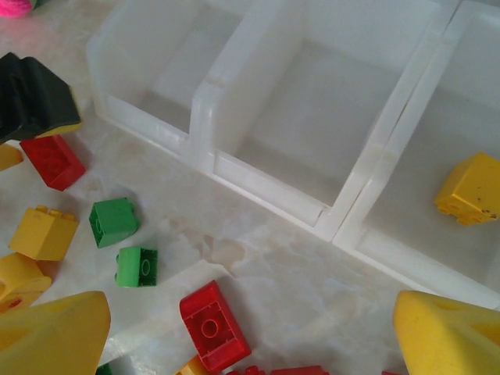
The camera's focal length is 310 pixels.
Work out how much the end effector should move sideways and vertically to point at the red lego at [212, 326]. Use m.
Answer:
0.029 to the left; 0.122 down
Gripper fingertips — closer to the yellow lego at [469, 187] or the white tray at [336, 215]?
Answer:
white tray
how far forward along the tool axis is the red lego at [212, 326] relative to the finger tips
Use m. Leave out the unit.
Answer:
0.096
